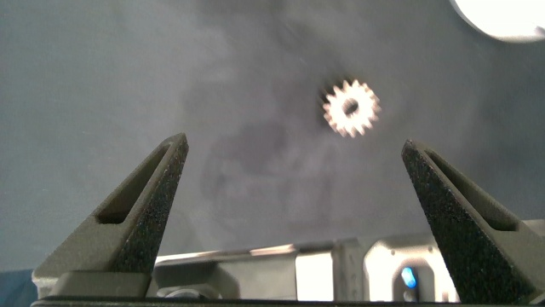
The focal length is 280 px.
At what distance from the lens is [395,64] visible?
0.227 metres

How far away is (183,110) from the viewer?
0.763ft

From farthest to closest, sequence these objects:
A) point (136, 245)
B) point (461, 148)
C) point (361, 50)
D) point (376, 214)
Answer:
point (376, 214)
point (461, 148)
point (361, 50)
point (136, 245)

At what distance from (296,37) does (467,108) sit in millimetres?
175

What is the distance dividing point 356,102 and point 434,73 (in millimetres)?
76

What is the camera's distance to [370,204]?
0.996 ft

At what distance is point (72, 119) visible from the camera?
22.8 cm

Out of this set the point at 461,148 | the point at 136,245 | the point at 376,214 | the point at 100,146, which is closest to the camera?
the point at 136,245

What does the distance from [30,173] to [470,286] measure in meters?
0.328

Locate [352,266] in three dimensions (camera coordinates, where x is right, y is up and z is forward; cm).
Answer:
(12.6, -17.7, 43.1)

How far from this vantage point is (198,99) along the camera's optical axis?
22.9 cm

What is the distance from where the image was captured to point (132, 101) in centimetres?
22.5

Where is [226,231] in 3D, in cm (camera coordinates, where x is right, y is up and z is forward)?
(-5.0, -8.7, 30.8)

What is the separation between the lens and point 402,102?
9.66 inches

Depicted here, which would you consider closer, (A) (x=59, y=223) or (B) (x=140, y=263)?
(B) (x=140, y=263)

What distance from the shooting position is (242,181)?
27.4 centimetres

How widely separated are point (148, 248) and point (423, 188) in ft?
0.327

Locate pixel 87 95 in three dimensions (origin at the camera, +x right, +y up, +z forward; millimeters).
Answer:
(-148, 46, 219)

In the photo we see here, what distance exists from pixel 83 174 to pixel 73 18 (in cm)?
13.6

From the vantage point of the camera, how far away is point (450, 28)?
0.217 meters

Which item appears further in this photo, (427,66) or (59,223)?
(59,223)

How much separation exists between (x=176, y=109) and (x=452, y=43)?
23.3cm

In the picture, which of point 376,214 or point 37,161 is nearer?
point 37,161
